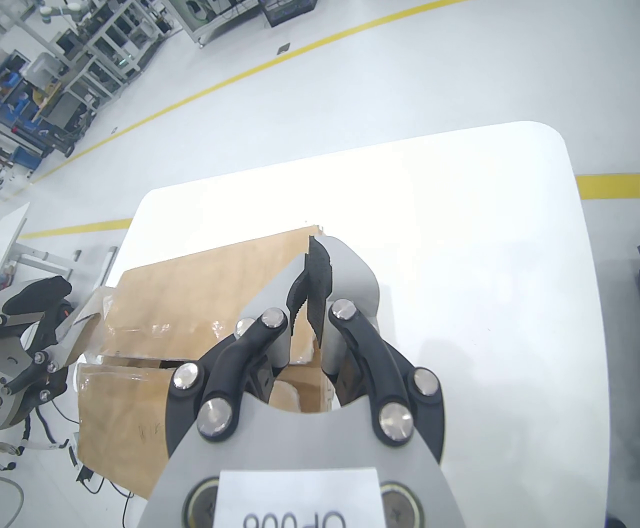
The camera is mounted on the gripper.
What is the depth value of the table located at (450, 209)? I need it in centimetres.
About 33.1 centimetres
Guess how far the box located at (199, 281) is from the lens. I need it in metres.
About 0.254 metres
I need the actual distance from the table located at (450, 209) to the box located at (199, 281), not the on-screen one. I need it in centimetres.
About 33.6 centimetres
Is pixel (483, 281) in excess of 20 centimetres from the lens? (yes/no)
Yes
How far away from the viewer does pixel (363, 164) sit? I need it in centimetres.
About 42.1 centimetres
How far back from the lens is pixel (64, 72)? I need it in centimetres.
About 327.6 centimetres
